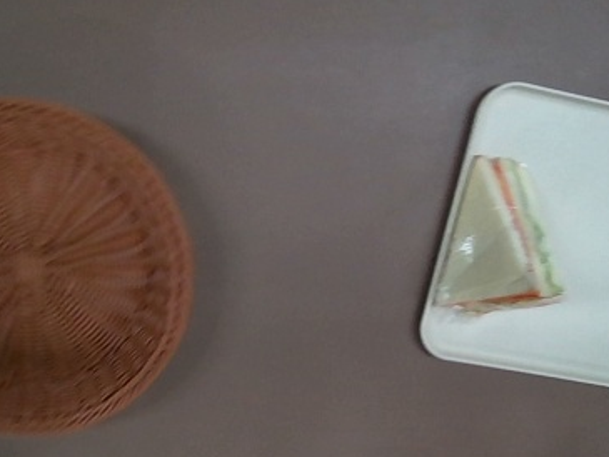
- Roughly how far is the basket near 19,266 from the point at 516,256 in the actual scene, in millimetres? Write 'unknown' for anything that's not in the picture.
- I'd say 458 mm.
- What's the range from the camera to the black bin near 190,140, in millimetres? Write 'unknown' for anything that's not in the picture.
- unknown
- please estimate depth for the point at 451,447
(in millimetres)
- Somewhere near 659 mm.
